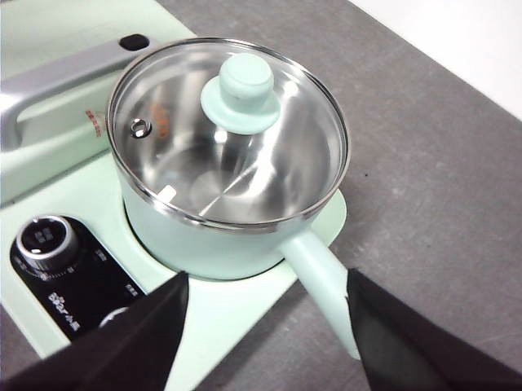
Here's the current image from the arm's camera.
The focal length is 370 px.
- Please estimate the fingertips' distance from the steamer at (219, 237). In cm, please.
- Close to 9.1cm.
